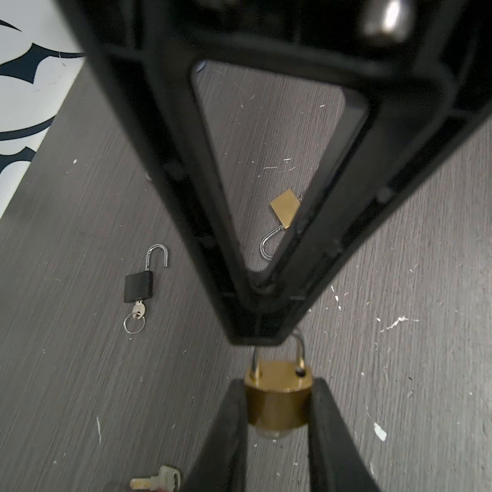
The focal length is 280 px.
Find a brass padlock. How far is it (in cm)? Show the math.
Pixel: (278, 381)
Endpoints: (246, 388), (312, 381)
Size in pixels = √((312 - 246)² + (388 - 381)²) = 66 px
True size ≈ 2.1 cm
Depth = focal length × true size / size in pixels = 280 × 2.1 / 66 = 8.9 cm
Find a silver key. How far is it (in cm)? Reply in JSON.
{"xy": [167, 480], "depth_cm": 24.7}
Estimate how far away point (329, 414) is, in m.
0.075
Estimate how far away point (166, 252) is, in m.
0.328
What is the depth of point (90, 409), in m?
0.293
